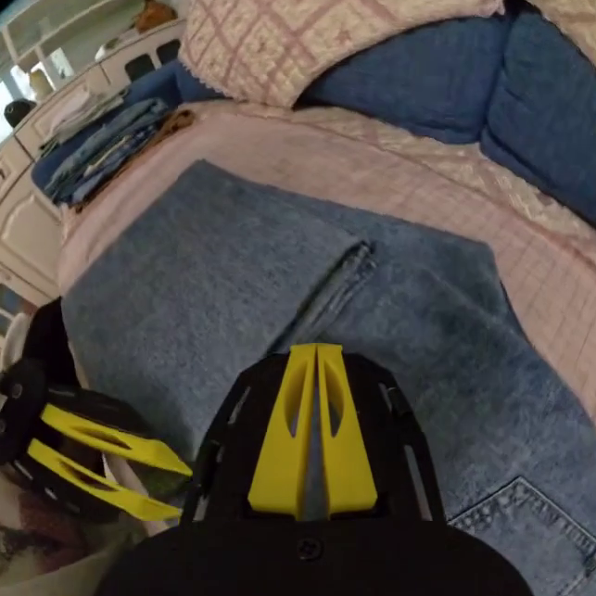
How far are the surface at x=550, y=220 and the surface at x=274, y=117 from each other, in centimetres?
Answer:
70.7 cm
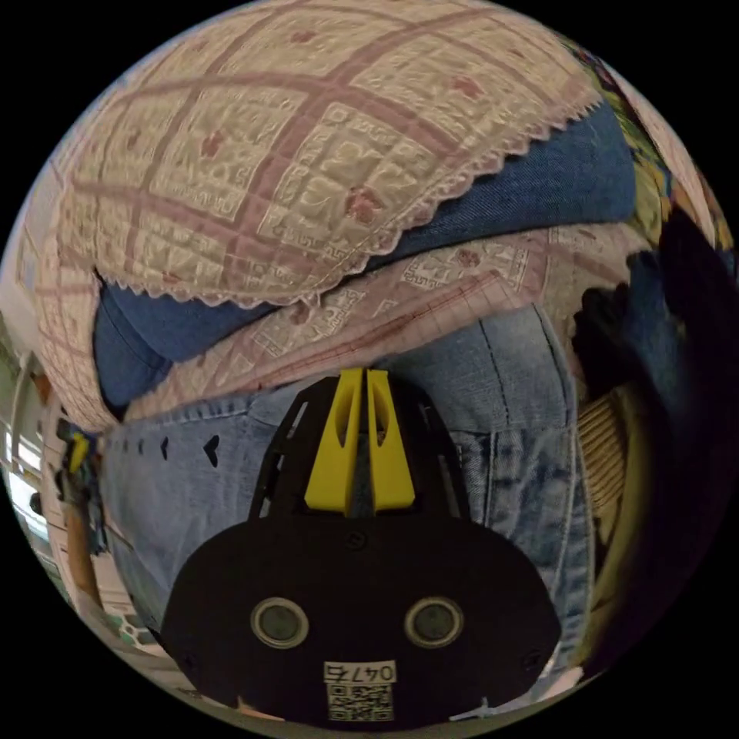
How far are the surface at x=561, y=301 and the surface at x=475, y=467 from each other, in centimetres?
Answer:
23.7 cm
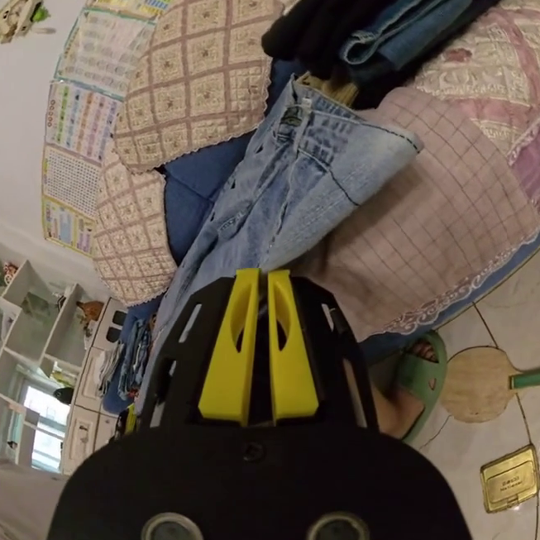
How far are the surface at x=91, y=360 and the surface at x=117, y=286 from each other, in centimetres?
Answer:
98.9 cm
